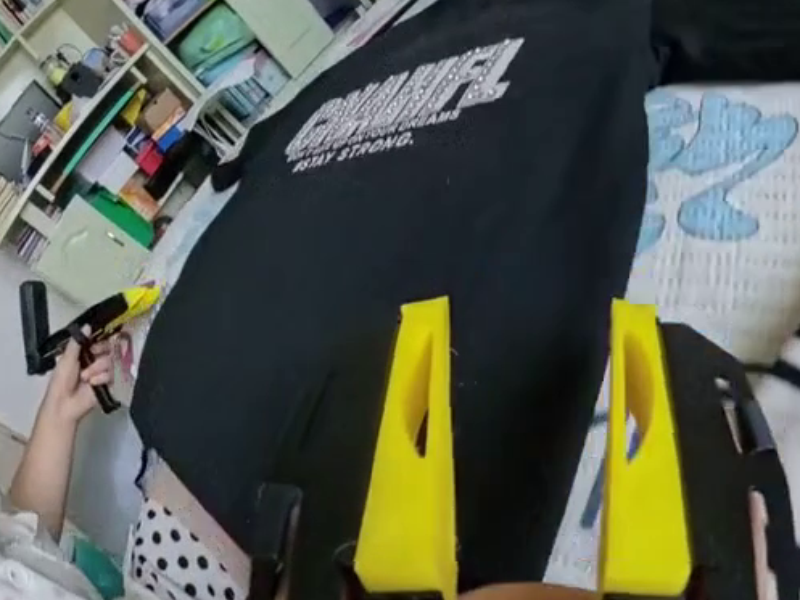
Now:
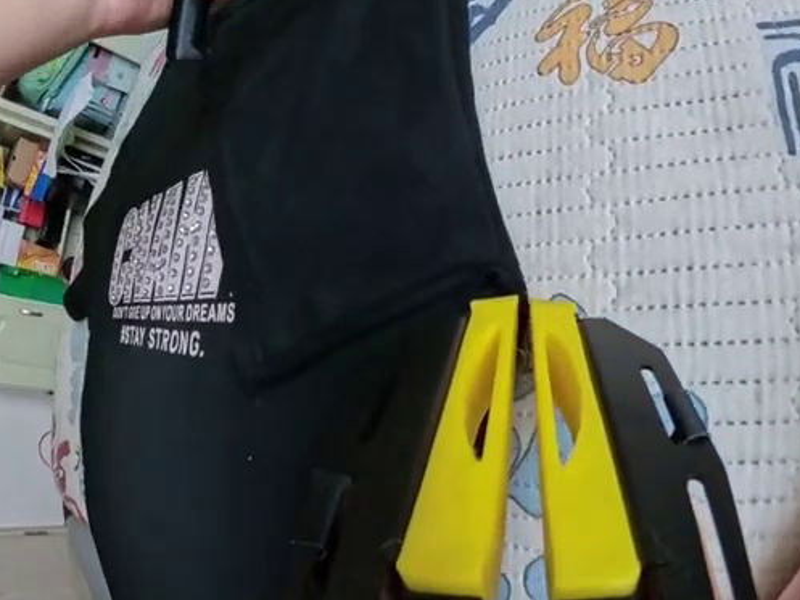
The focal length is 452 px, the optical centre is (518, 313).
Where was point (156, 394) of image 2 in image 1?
[332, 186]
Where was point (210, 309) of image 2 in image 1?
[428, 120]
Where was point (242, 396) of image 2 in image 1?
[449, 153]
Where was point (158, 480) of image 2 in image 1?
[298, 247]
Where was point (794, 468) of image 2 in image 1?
out of view
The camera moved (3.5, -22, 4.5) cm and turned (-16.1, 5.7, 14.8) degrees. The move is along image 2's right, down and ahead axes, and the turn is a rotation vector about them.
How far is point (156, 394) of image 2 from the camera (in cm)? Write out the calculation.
Same point in image 1: (332, 186)
Lens distortion: too large to triangulate
Estimated depth ≈ 27.3 cm
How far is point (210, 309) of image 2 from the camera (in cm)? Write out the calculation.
Same point in image 1: (428, 120)
Lens distortion: too large to triangulate
Estimated depth ≈ 24.4 cm
